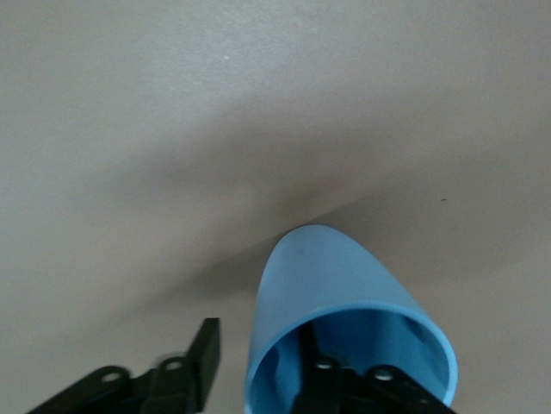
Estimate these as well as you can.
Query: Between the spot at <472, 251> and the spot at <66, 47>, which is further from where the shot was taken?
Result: The spot at <472, 251>.
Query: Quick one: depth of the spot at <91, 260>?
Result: 22.0 cm.
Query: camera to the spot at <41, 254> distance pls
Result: 21.7 cm.
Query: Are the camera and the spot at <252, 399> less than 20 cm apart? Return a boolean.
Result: True
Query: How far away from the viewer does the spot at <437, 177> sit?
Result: 21.4 cm.
